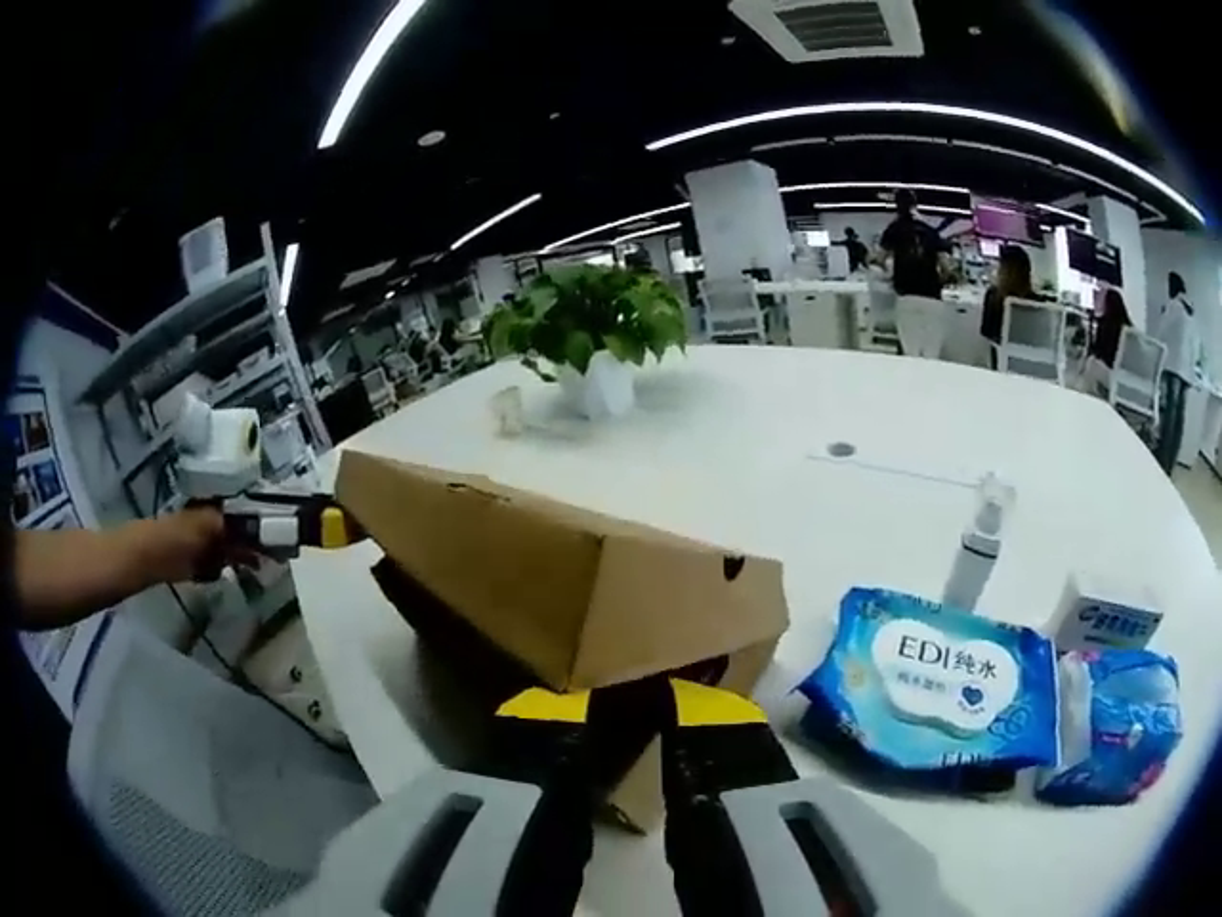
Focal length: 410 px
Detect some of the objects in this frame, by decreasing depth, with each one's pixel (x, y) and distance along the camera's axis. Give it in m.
- white office chair: [382, 400], 4.244 m
- white office chair: [732, 308], 3.030 m
- white office chair: [881, 329], 2.407 m
- white office chair: [921, 321], 2.001 m
- green potted plant: [583, 329], 0.632 m

